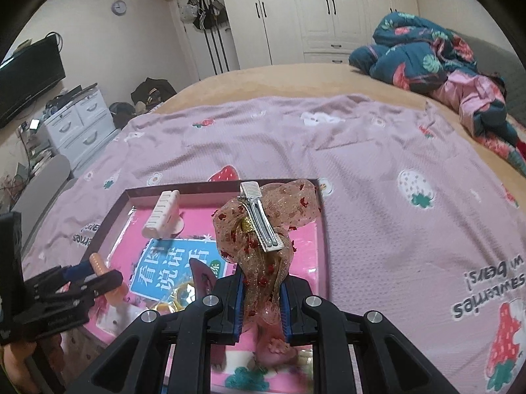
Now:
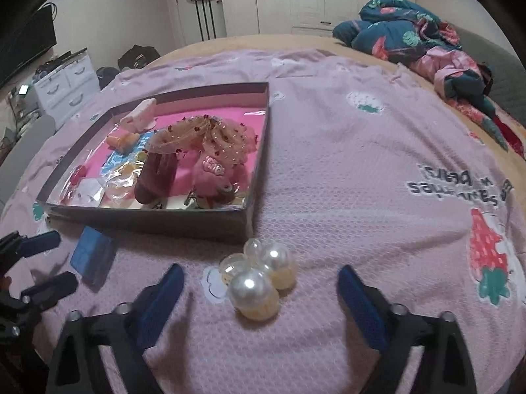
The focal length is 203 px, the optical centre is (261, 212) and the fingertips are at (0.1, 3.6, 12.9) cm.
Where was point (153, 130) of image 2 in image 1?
[184, 237]
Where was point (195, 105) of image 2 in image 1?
[227, 199]
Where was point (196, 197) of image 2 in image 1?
[258, 360]
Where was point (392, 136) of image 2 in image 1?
[446, 245]
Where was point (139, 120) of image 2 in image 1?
[164, 227]
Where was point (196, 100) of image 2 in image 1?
[227, 195]
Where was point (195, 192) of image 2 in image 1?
[256, 356]
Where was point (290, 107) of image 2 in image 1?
[343, 212]
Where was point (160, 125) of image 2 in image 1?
[189, 227]
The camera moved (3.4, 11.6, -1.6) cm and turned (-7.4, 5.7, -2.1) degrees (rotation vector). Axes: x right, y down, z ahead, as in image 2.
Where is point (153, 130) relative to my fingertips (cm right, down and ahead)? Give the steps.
In image 1: (184, 237)
Lens distortion: too large to triangulate
Estimated depth ≈ 25.0 cm
Right of the camera ≈ -15.9 cm
Down from the camera ≈ -12.0 cm
From the fingertips = (right, down, depth) - fingertips = (-15.9, -12.0, 25.0) - (0.1, 3.6, 12.9) = (-16.0, -15.6, 12.1) cm
Would closing now pinch that exact spot? no
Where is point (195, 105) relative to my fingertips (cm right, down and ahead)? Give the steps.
In image 1: (227, 199)
Lens distortion: too large to triangulate
Estimated depth ≈ 27.1 cm
Right of the camera ≈ -10.3 cm
Down from the camera ≈ -16.6 cm
From the fingertips = (right, down, depth) - fingertips = (-10.3, -16.6, 27.1) - (0.1, 3.6, 12.9) = (-10.4, -20.2, 14.2) cm
Would closing now pinch that exact spot? no
